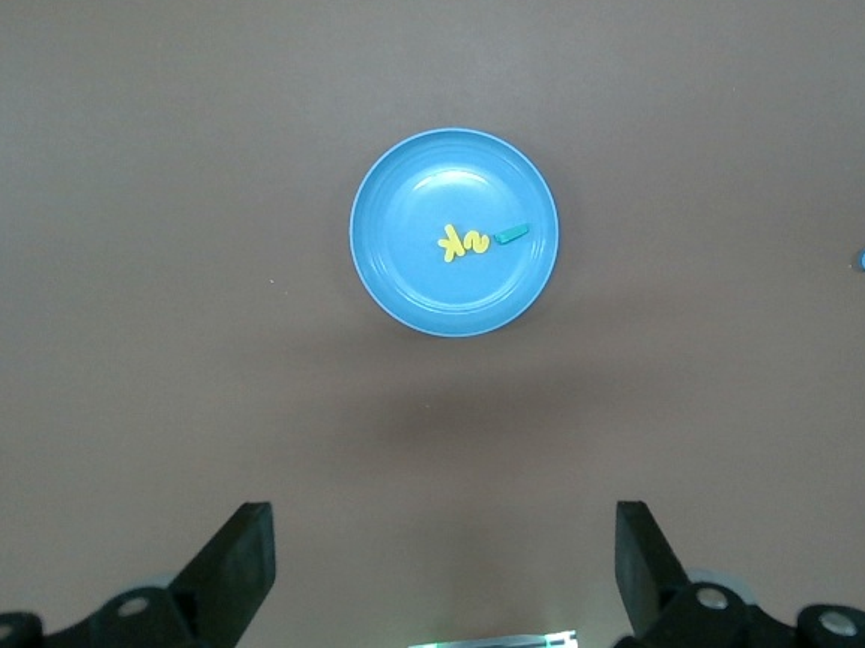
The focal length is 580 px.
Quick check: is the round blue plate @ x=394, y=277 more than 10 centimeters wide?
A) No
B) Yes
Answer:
B
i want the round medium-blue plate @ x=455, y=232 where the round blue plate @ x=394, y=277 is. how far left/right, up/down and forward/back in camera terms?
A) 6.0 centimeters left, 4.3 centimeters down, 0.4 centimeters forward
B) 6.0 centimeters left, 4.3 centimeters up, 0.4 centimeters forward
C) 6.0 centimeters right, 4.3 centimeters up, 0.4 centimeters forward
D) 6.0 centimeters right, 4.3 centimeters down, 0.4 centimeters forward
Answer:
A
